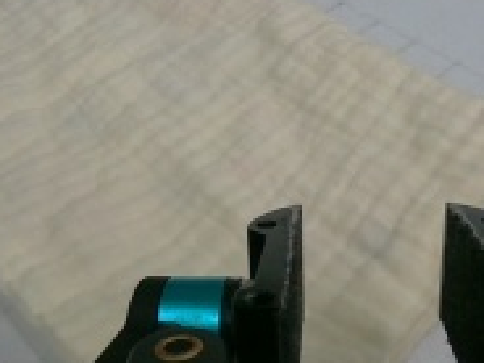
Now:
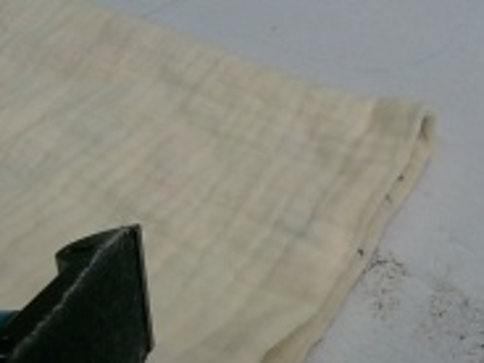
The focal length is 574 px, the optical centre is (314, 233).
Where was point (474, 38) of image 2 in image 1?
out of view
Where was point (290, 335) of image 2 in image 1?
hidden
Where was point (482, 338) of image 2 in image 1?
out of view
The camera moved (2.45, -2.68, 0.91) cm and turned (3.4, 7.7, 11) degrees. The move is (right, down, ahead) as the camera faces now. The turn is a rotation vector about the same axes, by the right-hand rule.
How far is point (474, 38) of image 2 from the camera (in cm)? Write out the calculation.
Same point in image 1: out of view, so can't triangulate
Estimated depth ≈ 25.4 cm
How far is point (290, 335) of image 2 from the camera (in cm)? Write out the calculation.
Same point in image 1: hidden, so can't triangulate
Estimated depth ≈ 15.9 cm
